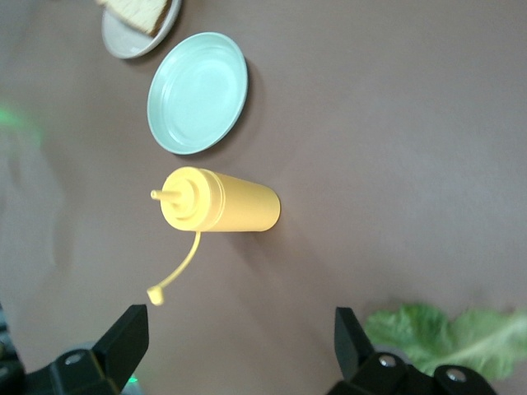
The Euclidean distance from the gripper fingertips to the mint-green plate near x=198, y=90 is 0.443 metres.
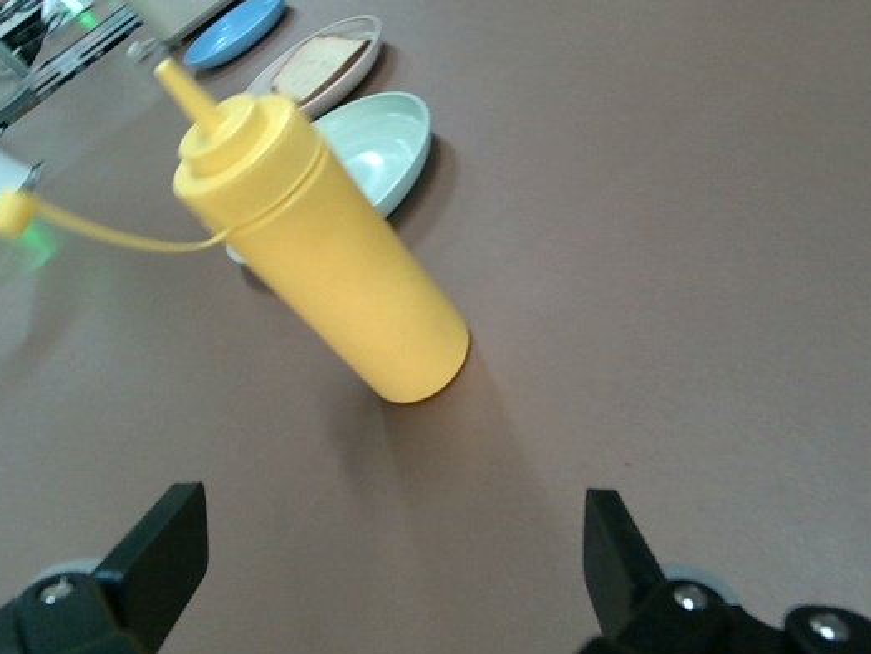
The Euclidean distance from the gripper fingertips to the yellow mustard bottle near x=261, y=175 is 0.139 metres.
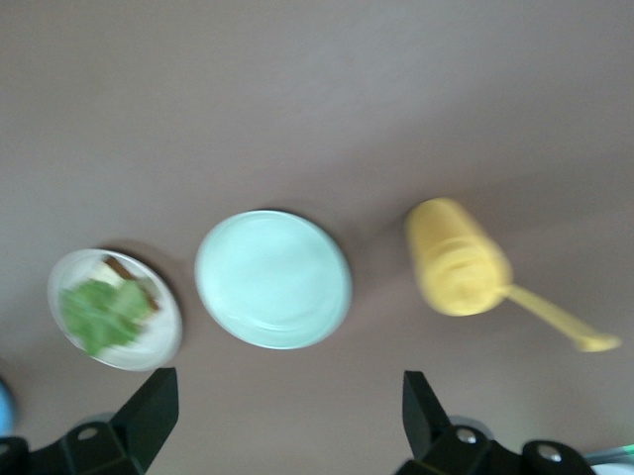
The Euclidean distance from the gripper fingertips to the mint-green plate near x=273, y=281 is 0.356 metres.
